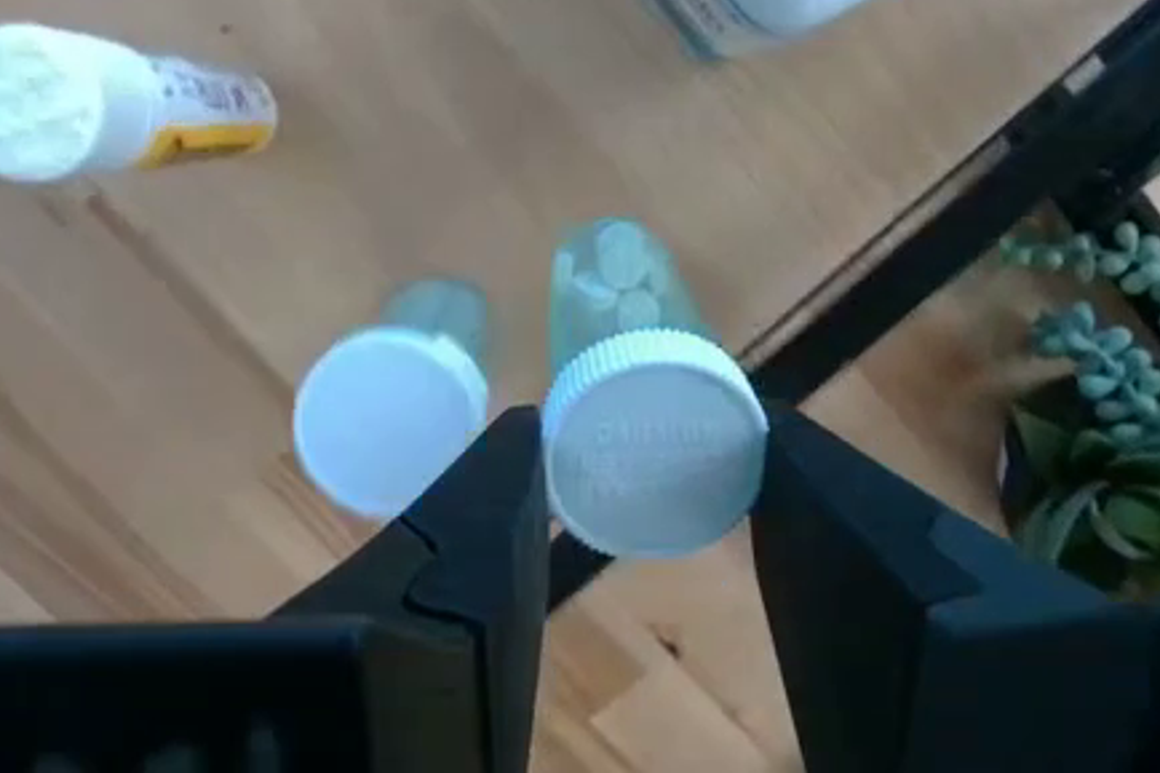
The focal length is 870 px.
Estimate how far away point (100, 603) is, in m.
0.346
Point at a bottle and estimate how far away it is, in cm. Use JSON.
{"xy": [65, 105], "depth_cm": 10.0}
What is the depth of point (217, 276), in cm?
17.6
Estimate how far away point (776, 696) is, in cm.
36.8
